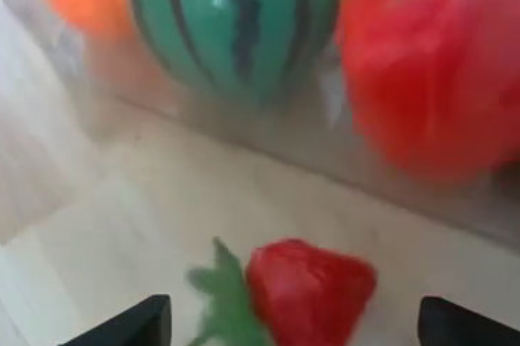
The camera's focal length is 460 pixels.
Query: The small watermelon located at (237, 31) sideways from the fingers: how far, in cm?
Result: 1.5 cm left
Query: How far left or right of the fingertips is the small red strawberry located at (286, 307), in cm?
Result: 0.2 cm left
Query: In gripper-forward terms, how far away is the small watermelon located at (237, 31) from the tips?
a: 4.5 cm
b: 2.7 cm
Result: b: 2.7 cm
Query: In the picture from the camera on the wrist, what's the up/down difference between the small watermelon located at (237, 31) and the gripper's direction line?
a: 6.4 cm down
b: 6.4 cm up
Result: b: 6.4 cm up
